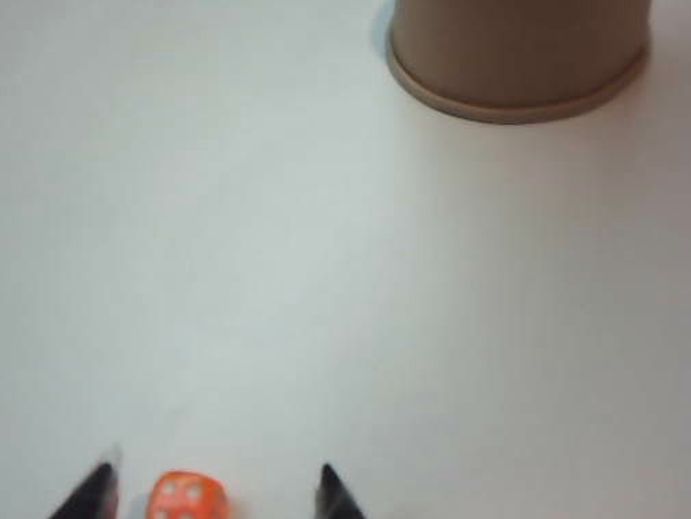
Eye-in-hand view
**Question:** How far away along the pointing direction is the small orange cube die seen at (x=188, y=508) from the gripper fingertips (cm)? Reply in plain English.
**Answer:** In the pointing direction, the distance still to close between the jaws and the small orange cube die seen at (x=188, y=508) is 0.8 cm.

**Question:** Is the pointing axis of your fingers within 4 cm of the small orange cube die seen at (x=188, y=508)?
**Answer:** yep

